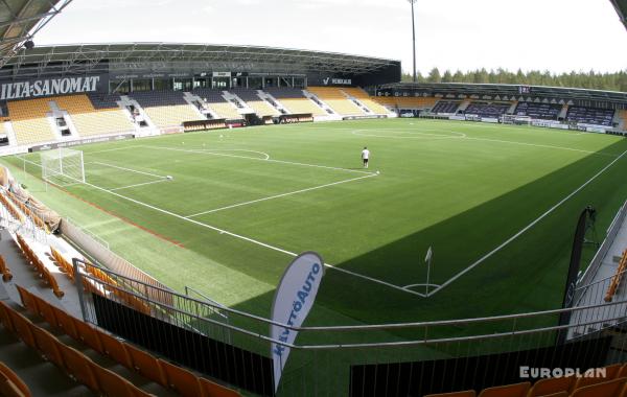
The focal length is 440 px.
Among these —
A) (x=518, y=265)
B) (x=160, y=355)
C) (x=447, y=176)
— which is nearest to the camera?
(x=160, y=355)

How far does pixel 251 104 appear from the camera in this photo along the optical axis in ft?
246

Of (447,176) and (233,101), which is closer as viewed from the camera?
(447,176)

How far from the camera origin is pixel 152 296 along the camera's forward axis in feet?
37.4

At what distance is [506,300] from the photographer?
1302 centimetres

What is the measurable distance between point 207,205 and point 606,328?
19.0 metres

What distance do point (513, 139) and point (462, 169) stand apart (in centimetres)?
2325

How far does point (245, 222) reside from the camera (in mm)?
20703

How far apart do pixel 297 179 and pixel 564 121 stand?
62321mm

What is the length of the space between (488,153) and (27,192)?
3640cm

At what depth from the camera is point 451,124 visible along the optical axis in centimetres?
7081

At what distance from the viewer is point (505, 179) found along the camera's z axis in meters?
29.7

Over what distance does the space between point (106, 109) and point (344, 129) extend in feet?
109

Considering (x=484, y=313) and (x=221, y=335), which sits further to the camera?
(x=484, y=313)

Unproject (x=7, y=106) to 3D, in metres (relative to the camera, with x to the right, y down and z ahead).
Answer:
(-36.72, -11.11, 53.16)

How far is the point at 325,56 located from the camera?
7725cm

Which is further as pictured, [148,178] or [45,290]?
[148,178]

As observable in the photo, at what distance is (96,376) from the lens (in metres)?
6.42

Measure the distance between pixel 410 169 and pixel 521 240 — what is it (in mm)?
15273

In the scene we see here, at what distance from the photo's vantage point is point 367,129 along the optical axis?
6400 centimetres

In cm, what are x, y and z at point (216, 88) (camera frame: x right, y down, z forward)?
(-1664, -1898, 7619)

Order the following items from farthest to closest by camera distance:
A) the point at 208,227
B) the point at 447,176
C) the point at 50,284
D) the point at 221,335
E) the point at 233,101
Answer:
the point at 233,101 > the point at 447,176 > the point at 208,227 > the point at 50,284 > the point at 221,335

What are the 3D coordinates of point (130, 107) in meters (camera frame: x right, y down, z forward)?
(-26.17, -13.05, 63.16)
